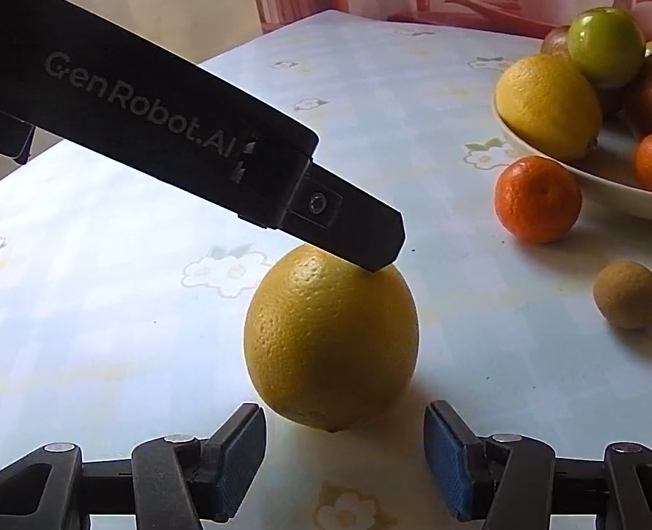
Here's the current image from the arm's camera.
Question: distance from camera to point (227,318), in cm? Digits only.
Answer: 23.3

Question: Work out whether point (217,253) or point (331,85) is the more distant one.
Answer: point (331,85)

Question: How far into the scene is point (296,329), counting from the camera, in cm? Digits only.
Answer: 13.3

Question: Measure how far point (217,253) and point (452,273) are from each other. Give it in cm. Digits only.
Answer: 11.7

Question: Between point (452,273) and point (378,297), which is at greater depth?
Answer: point (452,273)

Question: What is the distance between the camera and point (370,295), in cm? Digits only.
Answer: 13.6

